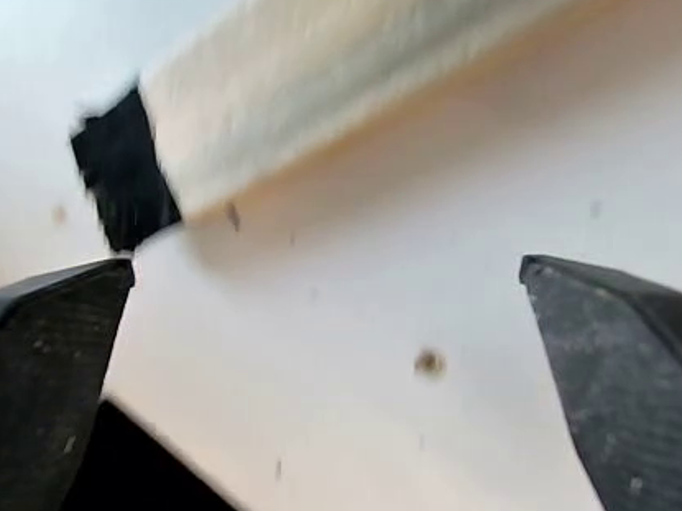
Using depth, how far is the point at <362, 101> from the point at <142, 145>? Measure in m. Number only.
0.069
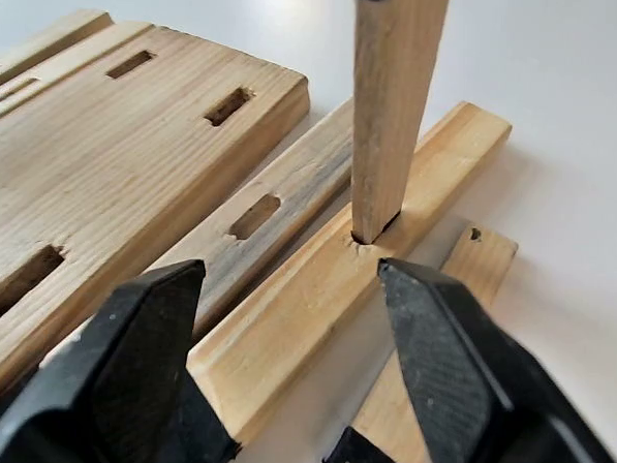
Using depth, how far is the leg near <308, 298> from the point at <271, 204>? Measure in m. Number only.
0.054
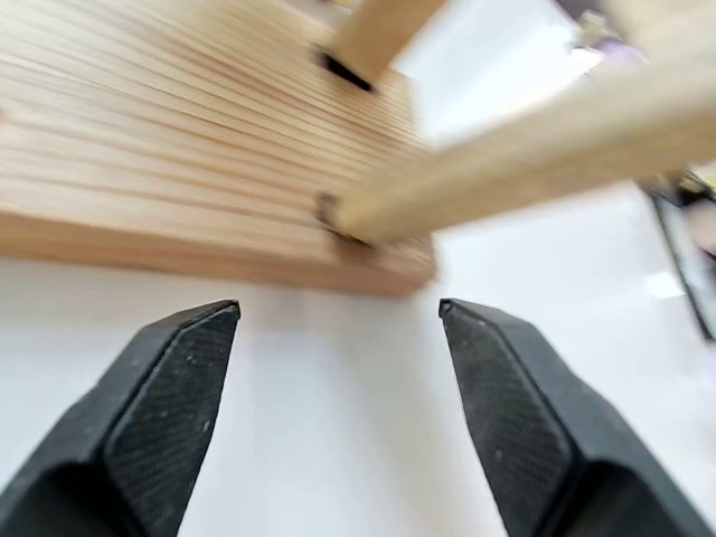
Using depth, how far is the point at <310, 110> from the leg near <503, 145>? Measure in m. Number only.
0.093
